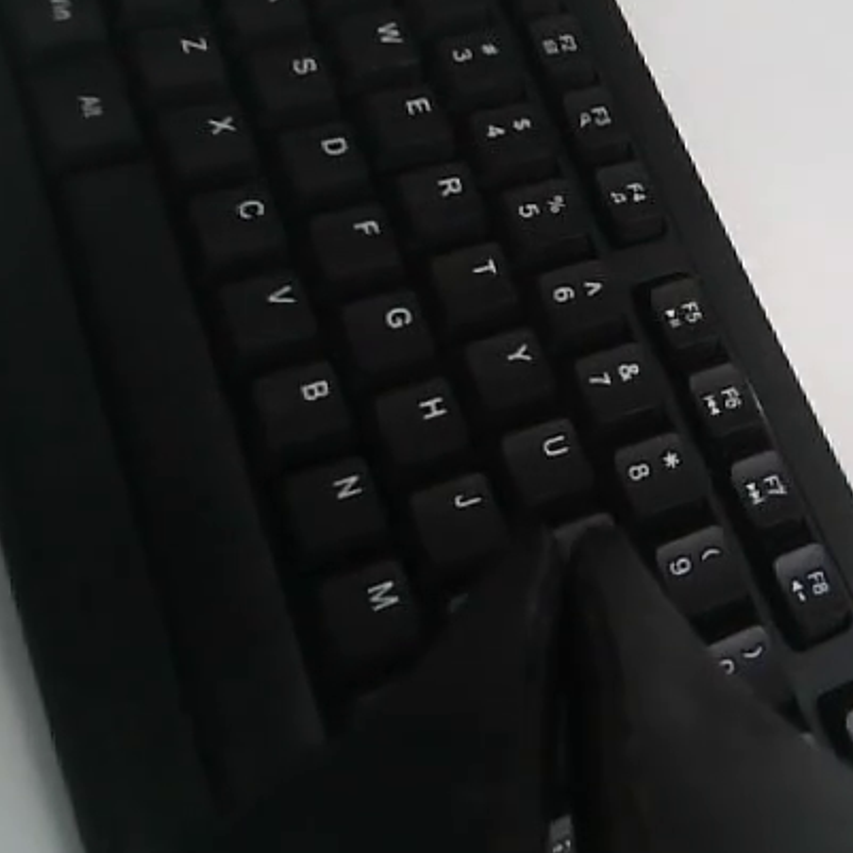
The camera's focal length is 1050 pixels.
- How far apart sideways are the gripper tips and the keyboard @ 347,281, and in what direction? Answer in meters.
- 0.039 m left
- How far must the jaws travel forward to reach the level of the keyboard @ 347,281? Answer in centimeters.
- Approx. 8.9 cm
